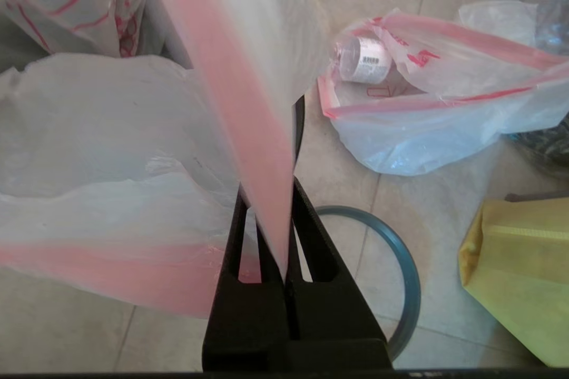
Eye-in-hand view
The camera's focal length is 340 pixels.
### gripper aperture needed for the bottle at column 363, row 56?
0.077m

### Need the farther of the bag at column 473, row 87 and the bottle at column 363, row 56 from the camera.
the bottle

